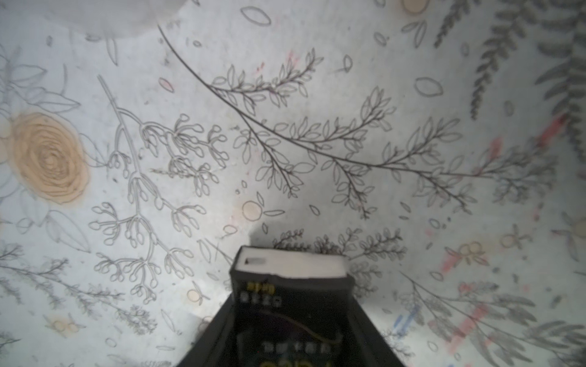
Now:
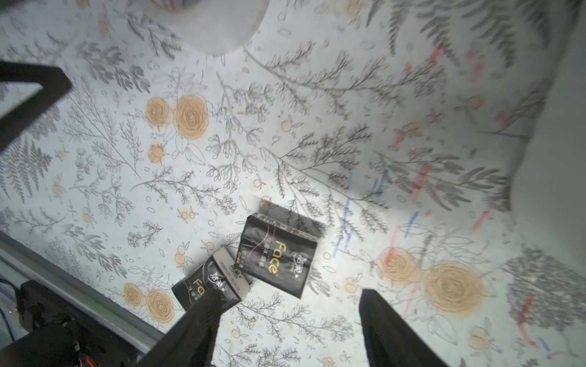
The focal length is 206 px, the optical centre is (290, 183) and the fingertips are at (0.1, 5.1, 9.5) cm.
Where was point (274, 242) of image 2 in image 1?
out of view
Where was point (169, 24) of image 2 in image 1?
out of view
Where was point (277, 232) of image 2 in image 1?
out of view
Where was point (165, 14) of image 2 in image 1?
out of view
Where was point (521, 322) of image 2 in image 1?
out of view
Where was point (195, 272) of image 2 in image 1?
out of view
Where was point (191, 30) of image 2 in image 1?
out of view
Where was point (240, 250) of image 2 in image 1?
out of view
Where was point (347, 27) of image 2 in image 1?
[396, 38]
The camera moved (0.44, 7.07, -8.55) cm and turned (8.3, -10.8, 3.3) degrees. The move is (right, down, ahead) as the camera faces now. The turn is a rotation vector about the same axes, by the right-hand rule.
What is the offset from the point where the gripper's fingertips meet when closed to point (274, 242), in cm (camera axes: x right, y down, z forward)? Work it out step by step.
In image 1: out of view, so can't triangulate
Depth: about 16.5 cm
Right of the camera: about -1.2 cm
Down from the camera: about 4.5 cm
Offset = (right, down, depth) - fingertips = (-1.2, 4.5, 16.5) - (0.1, 5.1, 9.5) = (-1.3, -0.6, 7.0) cm
Between the fingers? no
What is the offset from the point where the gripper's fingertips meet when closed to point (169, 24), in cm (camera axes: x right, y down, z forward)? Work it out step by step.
In image 1: out of view, so can't triangulate
Depth: about 14.5 cm
Right of the camera: about -8.6 cm
Down from the camera: about -10.5 cm
Offset = (right, down, depth) - fingertips = (-8.6, -10.5, 14.5) - (0.1, 5.1, 9.5) = (-8.7, -15.6, 5.0) cm
Between the fingers? no
